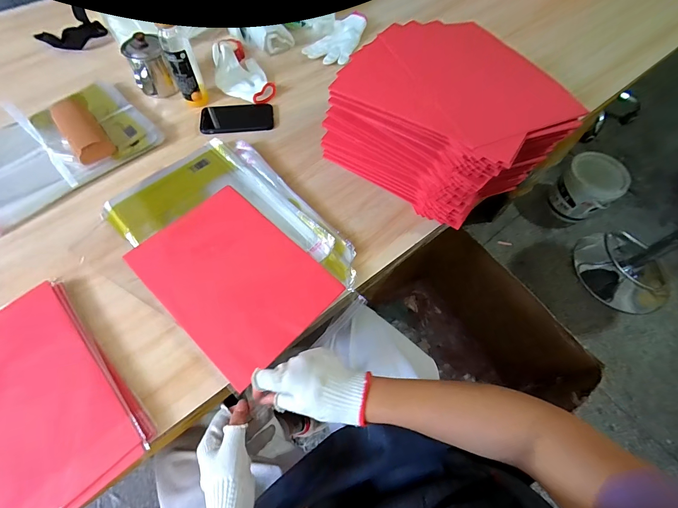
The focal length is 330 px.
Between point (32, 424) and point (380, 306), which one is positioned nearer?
point (32, 424)

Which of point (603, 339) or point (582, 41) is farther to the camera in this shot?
point (603, 339)

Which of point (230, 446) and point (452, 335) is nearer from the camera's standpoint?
point (230, 446)

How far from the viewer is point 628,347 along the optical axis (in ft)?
4.06

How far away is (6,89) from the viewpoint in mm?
748

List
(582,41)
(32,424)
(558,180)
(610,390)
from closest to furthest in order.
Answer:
1. (32,424)
2. (582,41)
3. (610,390)
4. (558,180)

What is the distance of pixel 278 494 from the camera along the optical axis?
44.1 centimetres

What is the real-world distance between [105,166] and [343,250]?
477mm

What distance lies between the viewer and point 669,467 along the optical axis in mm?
1092

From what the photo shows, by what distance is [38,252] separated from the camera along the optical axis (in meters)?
0.54

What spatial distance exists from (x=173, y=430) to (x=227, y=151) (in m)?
0.47

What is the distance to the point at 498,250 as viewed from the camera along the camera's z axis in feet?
4.85

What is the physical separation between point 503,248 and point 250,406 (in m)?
1.34

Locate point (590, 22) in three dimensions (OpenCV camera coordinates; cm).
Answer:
(69.6, -64.1, 91.2)

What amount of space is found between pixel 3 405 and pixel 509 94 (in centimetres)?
84.8

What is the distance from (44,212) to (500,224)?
5.400 feet

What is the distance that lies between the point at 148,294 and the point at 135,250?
79 millimetres

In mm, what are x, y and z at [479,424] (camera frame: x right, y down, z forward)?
(149, 180, 348)

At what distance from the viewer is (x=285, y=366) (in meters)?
0.39

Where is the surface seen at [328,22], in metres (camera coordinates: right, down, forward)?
(-0.027, -0.585, 0.830)

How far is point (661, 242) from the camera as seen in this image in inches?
52.48

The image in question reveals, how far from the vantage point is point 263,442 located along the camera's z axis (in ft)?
1.44

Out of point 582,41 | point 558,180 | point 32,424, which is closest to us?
point 32,424
